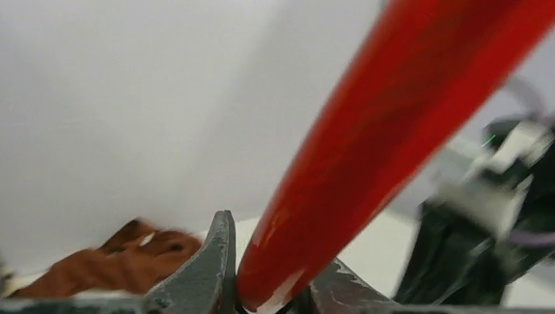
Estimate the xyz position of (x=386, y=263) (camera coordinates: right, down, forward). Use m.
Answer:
(0.202, 0.197, 0.768)

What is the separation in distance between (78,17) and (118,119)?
167 millimetres

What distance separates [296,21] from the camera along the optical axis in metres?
0.88

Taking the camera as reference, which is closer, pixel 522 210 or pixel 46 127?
pixel 522 210

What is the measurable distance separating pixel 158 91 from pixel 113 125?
3.84 inches

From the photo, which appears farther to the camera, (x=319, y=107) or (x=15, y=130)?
(x=319, y=107)

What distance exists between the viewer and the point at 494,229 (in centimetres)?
27.9

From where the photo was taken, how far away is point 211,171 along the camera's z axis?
846 millimetres

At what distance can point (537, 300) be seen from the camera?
690mm

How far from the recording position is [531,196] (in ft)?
1.03

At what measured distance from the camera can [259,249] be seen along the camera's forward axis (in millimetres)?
85

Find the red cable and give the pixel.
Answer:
(400, 120)

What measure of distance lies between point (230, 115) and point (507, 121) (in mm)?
584

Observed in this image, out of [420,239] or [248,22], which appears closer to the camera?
[420,239]

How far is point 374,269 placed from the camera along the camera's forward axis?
745 millimetres

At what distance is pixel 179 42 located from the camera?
73.1 centimetres

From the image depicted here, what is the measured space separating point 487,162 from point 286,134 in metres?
0.70

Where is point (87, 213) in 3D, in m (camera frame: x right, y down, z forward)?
(-0.327, 0.096, 0.710)
